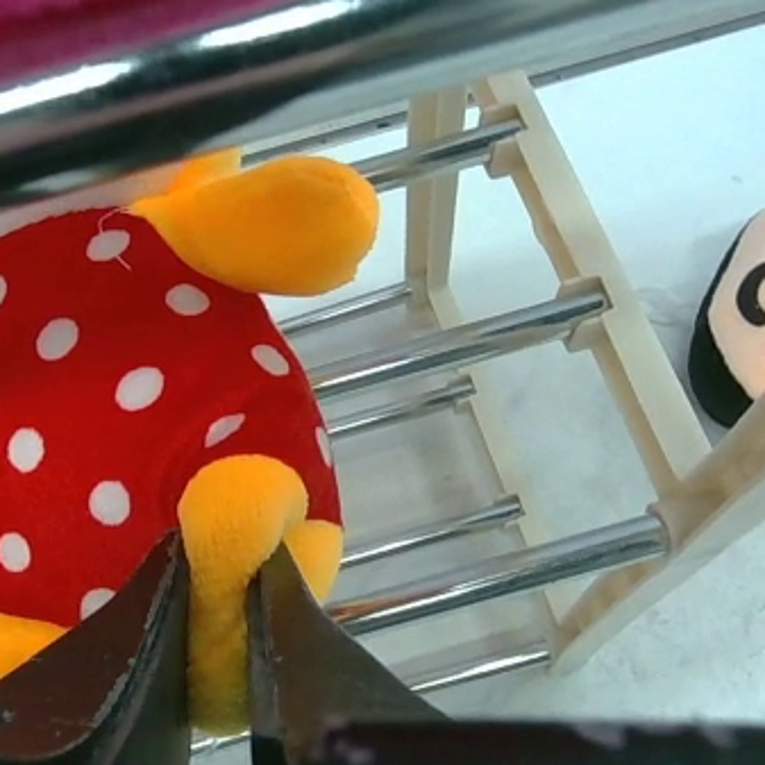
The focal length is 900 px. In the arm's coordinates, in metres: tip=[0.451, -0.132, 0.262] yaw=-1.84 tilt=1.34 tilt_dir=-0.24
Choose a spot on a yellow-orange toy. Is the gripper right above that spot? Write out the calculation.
Yellow-orange toy: pixel (112, 400)
Going straight down, the gripper lands at: (230, 548)
Offset right in the image: about -0.020 m
Offset up in the image: about 0.024 m
Image right, in the arm's axes = (cos(yaw), sin(yaw)) = (cos(-1.84), sin(-1.84)) = (-0.266, -0.964)
Image up, in the arm's axes = (-sin(yaw), cos(yaw)) = (0.964, -0.266)
Move = offset right * image right + offset up * image up = -0.020 * (-0.266, -0.964) + 0.024 * (0.964, -0.266) = (0.028, 0.013) m
Goal = tip + move = (0.451, -0.132) + (0.028, 0.013) = (0.479, -0.119) m
Length of the move = sqrt(0.028^2 + 0.013^2) = 0.031 m
Lined up (within 0.02 m)? 0.031 >= 0.02, so no
